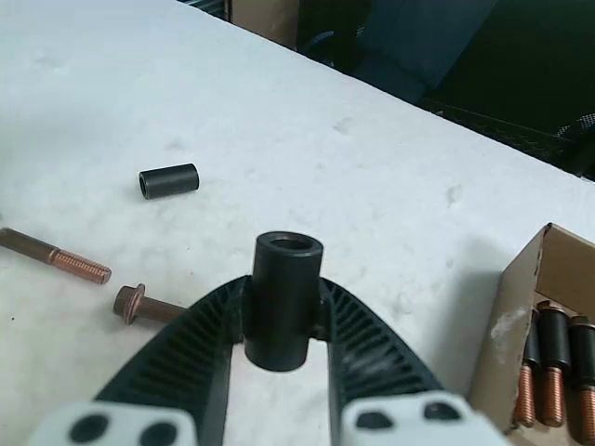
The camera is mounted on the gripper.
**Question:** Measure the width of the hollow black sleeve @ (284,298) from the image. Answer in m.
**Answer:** My estimate is 0.021 m.

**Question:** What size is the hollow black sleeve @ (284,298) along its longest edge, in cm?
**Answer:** Around 4.2 cm long.

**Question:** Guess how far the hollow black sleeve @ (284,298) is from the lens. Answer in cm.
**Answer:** I'd estimate 12.1 cm.

